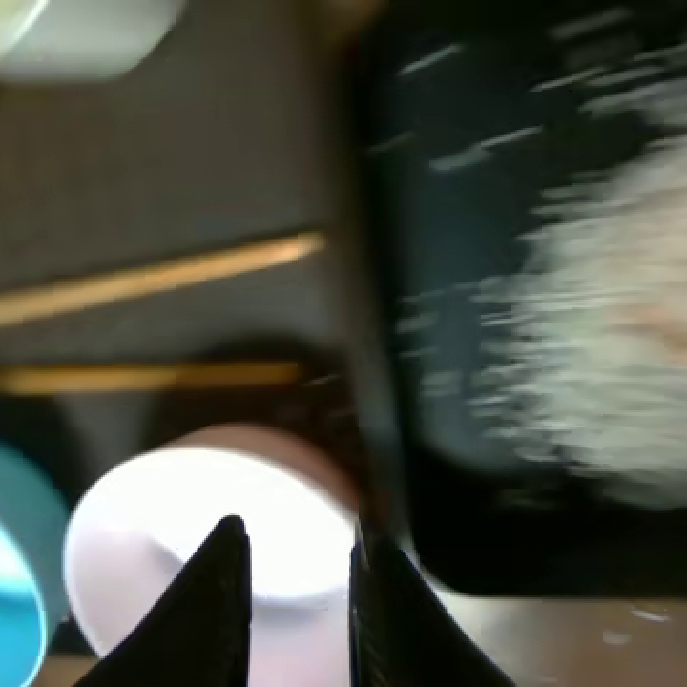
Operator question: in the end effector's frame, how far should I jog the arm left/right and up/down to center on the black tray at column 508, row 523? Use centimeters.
To center the black tray at column 508, row 523 on the tool axis, the gripper moves 8.1 centimeters right and 8.8 centimeters down.
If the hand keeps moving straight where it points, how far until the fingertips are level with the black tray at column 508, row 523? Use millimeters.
111 millimeters more.
